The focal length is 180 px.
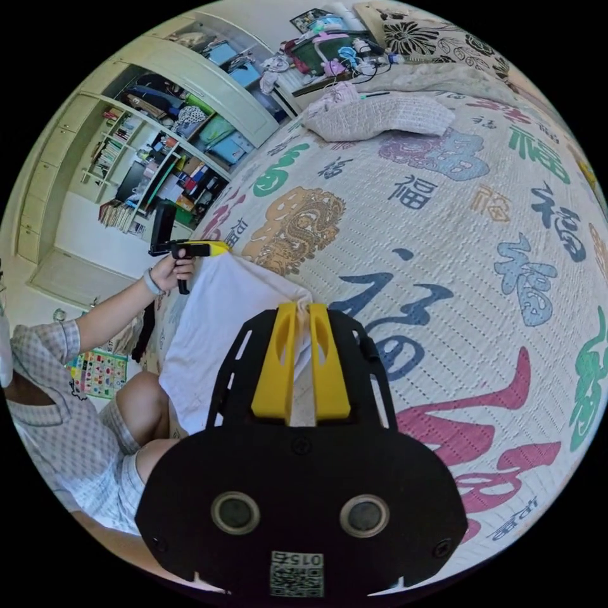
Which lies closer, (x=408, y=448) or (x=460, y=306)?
(x=408, y=448)

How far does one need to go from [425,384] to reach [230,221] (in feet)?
1.470

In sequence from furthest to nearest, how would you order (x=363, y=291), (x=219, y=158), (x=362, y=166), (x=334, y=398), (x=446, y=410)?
(x=219, y=158) > (x=362, y=166) > (x=363, y=291) > (x=446, y=410) > (x=334, y=398)

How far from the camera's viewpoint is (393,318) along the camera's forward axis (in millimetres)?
136

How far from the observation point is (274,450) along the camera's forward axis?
0.043 m

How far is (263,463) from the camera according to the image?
0.128ft

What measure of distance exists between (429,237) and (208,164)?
6.790ft

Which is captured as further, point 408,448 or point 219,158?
point 219,158

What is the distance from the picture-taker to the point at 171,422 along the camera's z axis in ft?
1.114

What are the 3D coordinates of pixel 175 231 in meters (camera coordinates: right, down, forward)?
(-1.472, -0.867, 1.587)

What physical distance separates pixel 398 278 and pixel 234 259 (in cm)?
24.6

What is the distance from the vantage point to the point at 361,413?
0.057 metres

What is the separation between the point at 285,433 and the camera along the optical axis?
0.156 ft

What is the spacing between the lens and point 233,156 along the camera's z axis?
4.748 ft

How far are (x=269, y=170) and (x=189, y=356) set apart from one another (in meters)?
0.420

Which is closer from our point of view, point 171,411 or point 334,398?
point 334,398

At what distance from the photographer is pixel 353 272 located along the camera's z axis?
0.168 metres

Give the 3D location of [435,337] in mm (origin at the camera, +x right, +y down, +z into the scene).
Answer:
(100, 23, 114)

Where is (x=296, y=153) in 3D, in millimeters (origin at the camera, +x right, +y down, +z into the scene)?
(-19, -336, 301)

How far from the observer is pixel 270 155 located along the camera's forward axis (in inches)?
15.71

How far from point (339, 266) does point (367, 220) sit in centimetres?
6.3

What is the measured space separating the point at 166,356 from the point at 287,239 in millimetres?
359

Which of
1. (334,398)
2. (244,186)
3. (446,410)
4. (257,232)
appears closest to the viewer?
(334,398)
